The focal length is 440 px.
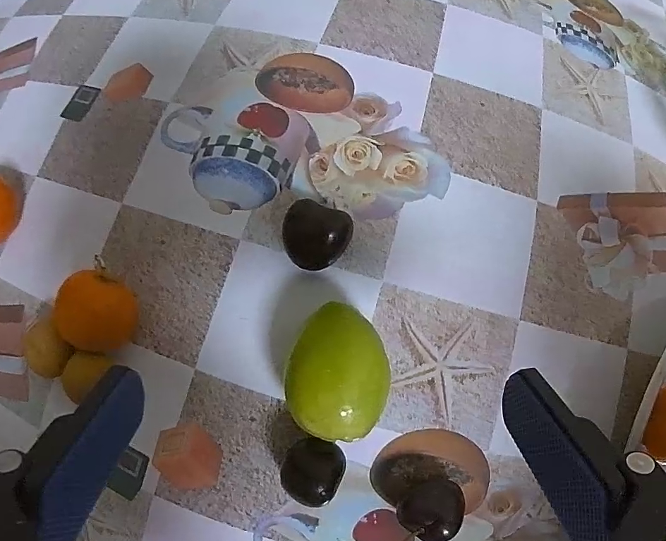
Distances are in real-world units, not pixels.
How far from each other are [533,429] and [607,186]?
172mm

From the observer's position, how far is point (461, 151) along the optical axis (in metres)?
0.20

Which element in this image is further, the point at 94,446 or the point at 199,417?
the point at 199,417

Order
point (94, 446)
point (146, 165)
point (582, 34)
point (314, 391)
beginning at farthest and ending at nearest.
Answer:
point (582, 34)
point (146, 165)
point (314, 391)
point (94, 446)

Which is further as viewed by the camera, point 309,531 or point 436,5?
point 436,5

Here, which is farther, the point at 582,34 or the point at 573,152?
the point at 582,34

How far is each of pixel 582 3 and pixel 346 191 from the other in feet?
0.82

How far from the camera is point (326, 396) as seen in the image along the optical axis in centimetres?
14.5

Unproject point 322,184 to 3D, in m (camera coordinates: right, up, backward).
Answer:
(-0.005, 0.040, -0.199)

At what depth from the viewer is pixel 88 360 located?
0.516 ft

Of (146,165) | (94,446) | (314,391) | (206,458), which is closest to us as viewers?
(94,446)

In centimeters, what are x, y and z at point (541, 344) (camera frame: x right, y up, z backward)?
(9.6, -3.5, -18.2)

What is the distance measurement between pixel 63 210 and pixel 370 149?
6.39 inches

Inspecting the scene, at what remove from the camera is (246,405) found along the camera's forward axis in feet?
0.57

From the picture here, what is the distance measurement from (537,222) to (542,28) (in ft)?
0.47

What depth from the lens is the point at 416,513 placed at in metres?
0.15

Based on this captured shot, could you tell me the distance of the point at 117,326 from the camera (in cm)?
15.9

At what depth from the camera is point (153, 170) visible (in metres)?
0.20

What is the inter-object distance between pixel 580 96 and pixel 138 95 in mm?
261

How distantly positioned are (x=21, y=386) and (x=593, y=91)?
36.4cm

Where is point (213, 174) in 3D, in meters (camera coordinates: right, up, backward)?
(-0.058, 0.046, -0.200)

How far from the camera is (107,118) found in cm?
20.8

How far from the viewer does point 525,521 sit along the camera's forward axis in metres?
0.16
